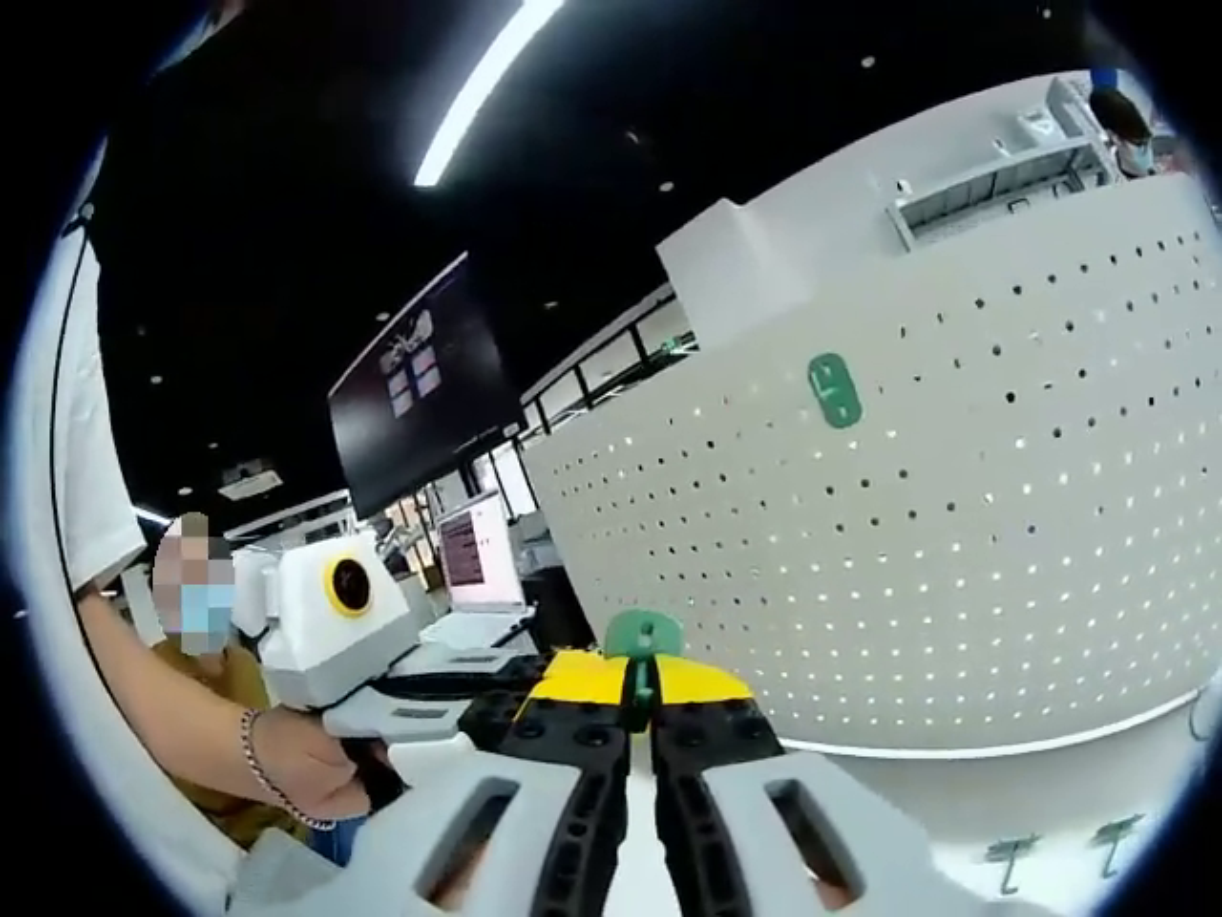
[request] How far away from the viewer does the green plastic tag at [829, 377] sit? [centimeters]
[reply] Around 21.6 centimeters.
